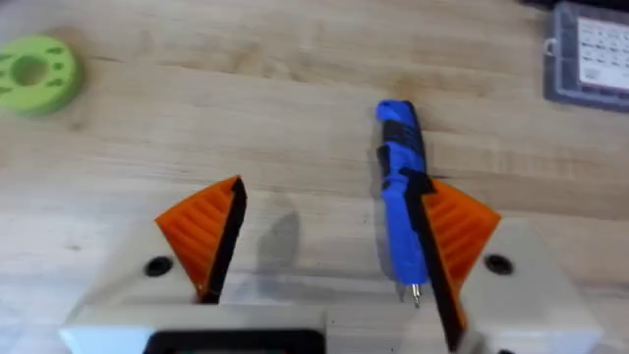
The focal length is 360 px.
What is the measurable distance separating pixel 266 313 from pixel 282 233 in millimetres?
283

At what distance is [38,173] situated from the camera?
38.7 cm

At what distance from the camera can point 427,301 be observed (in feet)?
1.292

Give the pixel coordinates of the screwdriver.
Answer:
(402, 187)

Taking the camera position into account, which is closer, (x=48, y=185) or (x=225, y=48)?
(x=48, y=185)

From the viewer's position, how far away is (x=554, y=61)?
46.9cm

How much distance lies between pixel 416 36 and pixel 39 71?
462 millimetres

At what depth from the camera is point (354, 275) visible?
1.290 feet

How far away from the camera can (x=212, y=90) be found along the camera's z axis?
43.5cm

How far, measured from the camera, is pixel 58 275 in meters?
0.362

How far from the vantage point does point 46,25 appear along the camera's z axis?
1.429ft

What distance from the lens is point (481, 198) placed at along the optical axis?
0.436 meters

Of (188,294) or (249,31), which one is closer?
(188,294)

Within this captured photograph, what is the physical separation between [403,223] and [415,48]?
0.248 metres

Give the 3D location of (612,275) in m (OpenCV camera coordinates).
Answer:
(0.348, 0.122, 0.425)

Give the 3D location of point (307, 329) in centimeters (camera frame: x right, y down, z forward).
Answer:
(-0.3, 4.8, 11.1)

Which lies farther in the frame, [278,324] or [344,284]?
[344,284]

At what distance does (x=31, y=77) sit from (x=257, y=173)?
0.911ft
